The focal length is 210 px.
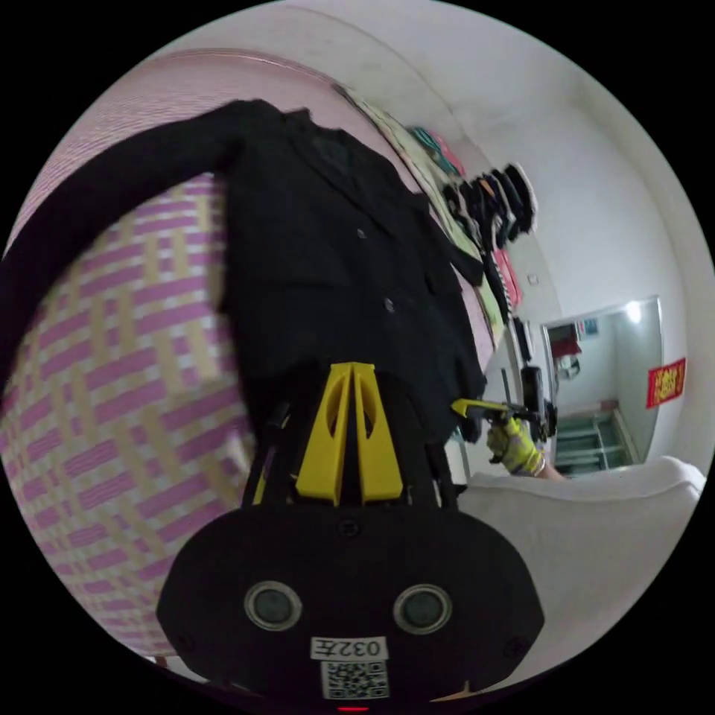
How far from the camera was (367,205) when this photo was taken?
318 millimetres

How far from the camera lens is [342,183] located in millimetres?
283

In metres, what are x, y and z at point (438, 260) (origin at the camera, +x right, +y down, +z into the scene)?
(0.193, -0.251, 0.454)

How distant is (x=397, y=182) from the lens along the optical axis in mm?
431

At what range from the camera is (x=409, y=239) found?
0.402 metres

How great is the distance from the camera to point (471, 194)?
0.696 metres

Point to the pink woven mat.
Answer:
(112, 387)

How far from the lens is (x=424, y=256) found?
427 mm

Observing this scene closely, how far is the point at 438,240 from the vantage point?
474 mm

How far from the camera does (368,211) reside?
0.315m
